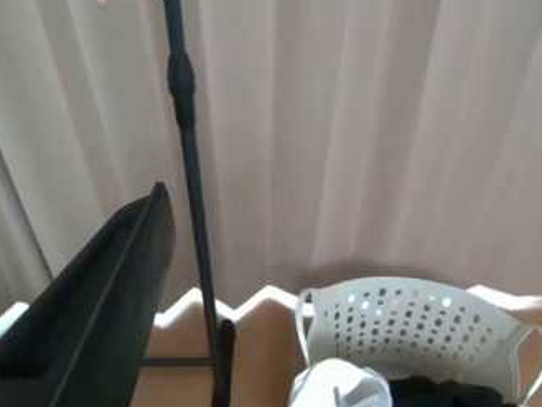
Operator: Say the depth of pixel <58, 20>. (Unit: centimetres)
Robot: 91.3 centimetres
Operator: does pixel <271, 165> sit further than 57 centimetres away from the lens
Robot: yes
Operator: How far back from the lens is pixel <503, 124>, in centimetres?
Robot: 102.3 centimetres
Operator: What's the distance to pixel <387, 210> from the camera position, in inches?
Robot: 46.6 inches
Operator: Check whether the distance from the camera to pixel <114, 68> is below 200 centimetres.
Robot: yes
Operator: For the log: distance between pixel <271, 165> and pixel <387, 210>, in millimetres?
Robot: 278 millimetres
